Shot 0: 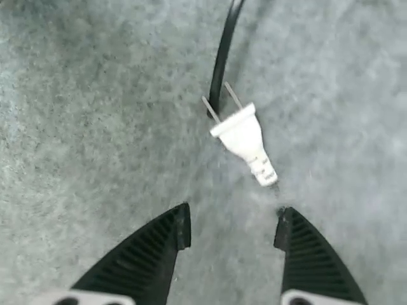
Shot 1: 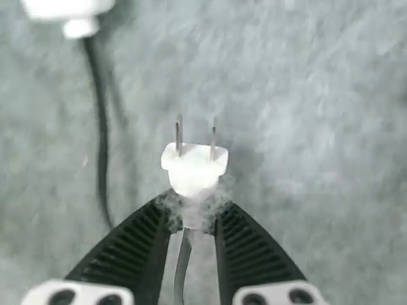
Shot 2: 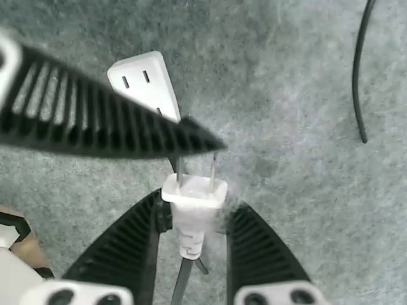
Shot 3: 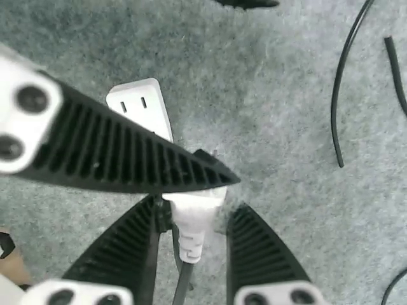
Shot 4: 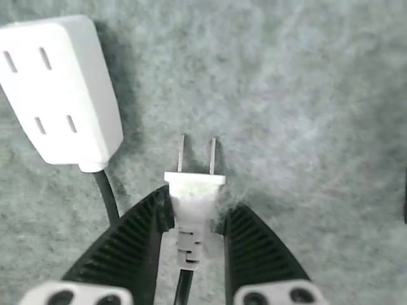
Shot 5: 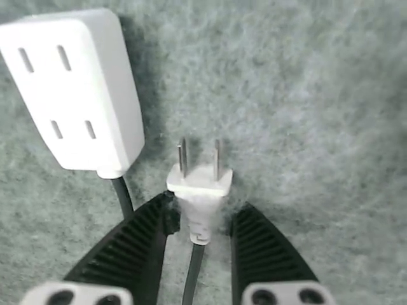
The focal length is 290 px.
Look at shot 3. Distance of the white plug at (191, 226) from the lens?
Estimated at 11cm.
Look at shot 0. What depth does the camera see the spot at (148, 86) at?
Depth: 15cm.
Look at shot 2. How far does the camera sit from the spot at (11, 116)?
6cm from the camera.
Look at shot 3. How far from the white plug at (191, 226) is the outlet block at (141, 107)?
My estimate is 8cm.
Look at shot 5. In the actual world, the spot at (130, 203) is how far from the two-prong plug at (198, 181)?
I get 4cm.
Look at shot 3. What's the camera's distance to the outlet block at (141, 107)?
The depth is 17cm.
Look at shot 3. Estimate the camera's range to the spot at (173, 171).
I'd estimate 8cm.
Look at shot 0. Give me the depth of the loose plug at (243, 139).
14cm or so.
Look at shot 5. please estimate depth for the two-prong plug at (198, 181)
Somewhere near 11cm.
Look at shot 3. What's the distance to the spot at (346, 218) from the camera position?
Its depth is about 24cm.
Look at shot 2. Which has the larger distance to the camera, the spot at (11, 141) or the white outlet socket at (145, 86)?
The white outlet socket at (145, 86) lies farther out.
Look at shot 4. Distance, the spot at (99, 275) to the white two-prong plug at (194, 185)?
Close to 5cm.
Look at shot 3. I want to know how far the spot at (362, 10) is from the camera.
Close to 17cm.
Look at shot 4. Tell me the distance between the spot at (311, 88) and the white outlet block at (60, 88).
Roughly 8cm in a straight line.
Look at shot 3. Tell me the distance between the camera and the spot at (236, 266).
It's 9cm away.
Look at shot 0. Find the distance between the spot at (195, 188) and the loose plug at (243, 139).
About 4cm.
